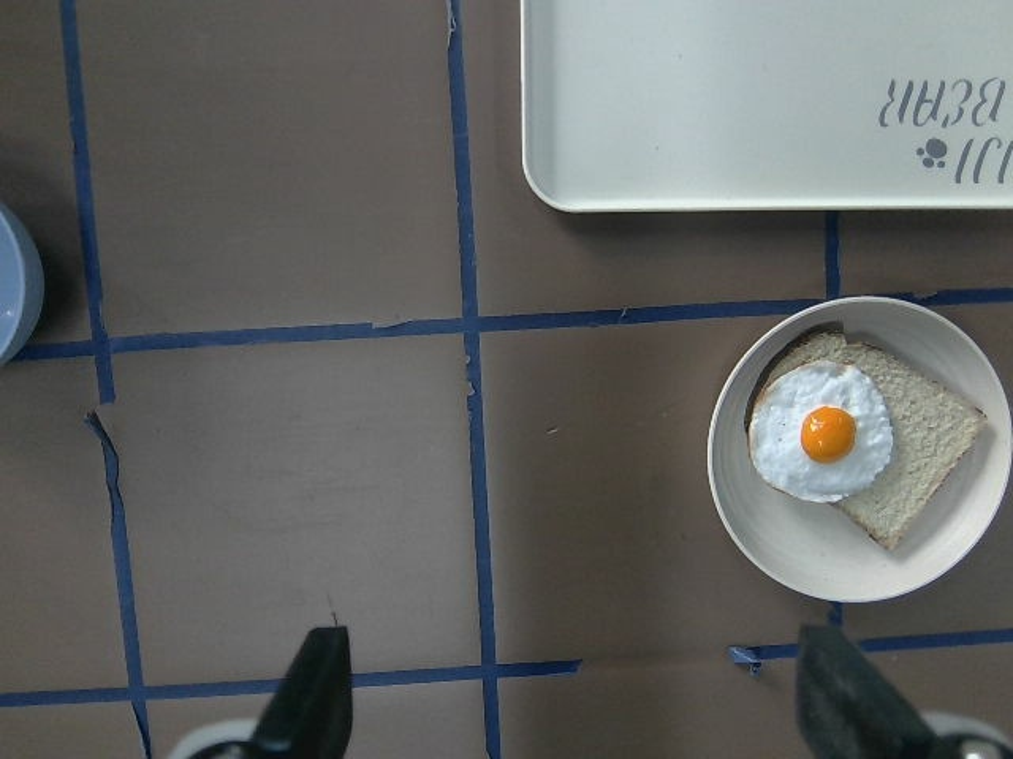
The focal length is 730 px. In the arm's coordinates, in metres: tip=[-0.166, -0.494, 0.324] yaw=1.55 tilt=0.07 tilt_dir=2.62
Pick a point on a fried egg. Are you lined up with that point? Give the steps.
Fried egg: at (820, 434)
Spot straight below the gripper: (516, 444)
Gap right in the image ~ 0.188 m
Gap up in the image ~ 0.008 m
Image right, in the arm's axes = (cos(yaw), sin(yaw)) = (cos(1.55), sin(1.55)) = (0.021, 1.000)
Image up, in the arm's axes = (-sin(yaw), cos(yaw)) = (-1.000, 0.021)
Move = gap right * image right + gap up * image up = 0.188 * (0.021, 1.000) + 0.008 * (-1.000, 0.021) = (-0.004, 0.188) m
Target = tip + move = (-0.166, -0.494) + (-0.004, 0.188) = (-0.170, -0.306) m
Distance to move = sqrt((-0.004)**2 + 0.188**2) = 0.188 m
Lined up (within 0.02 m)? 0.188 >= 0.02, so no
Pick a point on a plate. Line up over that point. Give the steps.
Plate: at (803, 544)
Spot straight below the gripper: (516, 444)
Gap right in the image ~ 0.192 m
Gap up in the image ~ -0.071 m
Image right, in the arm's axes = (cos(yaw), sin(yaw)) = (cos(1.55), sin(1.55)) = (0.021, 1.000)
Image up, in the arm's axes = (-sin(yaw), cos(yaw)) = (-1.000, 0.021)
Move = gap right * image right + gap up * image up = 0.192 * (0.021, 1.000) + (-0.071) * (-1.000, 0.021) = (0.075, 0.191) m
Target = tip + move = (-0.166, -0.494) + (0.075, 0.191) = (-0.091, -0.303) m
Distance to move = sqrt(0.075**2 + 0.191**2) = 0.205 m
Lined up already (within 0.02 m)? 0.205 >= 0.02, so no
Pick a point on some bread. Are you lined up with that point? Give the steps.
Bread: at (937, 426)
Spot straight below the gripper: (516, 444)
Gap right in the image ~ 0.271 m
Gap up in the image ~ 0.009 m
Image right, in the arm's axes = (cos(yaw), sin(yaw)) = (cos(1.55), sin(1.55)) = (0.021, 1.000)
Image up, in the arm's axes = (-sin(yaw), cos(yaw)) = (-1.000, 0.021)
Move = gap right * image right + gap up * image up = 0.271 * (0.021, 1.000) + 0.009 * (-1.000, 0.021) = (-0.003, 0.271) m
Target = tip + move = (-0.166, -0.494) + (-0.003, 0.271) = (-0.169, -0.223) m
Distance to move = sqrt((-0.003)**2 + 0.271**2) = 0.271 m
Lined up (within 0.02 m)? 0.271 >= 0.02, so no
